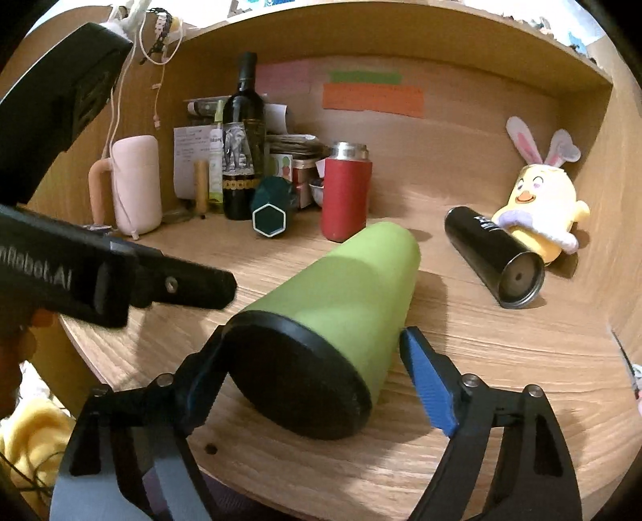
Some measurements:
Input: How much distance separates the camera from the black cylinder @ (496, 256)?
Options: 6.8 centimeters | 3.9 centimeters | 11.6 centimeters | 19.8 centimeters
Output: 19.8 centimeters
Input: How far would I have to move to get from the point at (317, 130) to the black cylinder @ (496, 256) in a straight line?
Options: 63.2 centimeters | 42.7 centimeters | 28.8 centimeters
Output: 42.7 centimeters
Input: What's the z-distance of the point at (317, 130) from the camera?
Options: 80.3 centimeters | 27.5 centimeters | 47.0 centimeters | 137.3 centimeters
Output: 47.0 centimeters
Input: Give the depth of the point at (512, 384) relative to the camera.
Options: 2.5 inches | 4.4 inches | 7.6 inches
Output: 4.4 inches
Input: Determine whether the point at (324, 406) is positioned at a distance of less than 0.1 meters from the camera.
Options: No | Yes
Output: Yes
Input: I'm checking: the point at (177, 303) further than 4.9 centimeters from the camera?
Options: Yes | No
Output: Yes
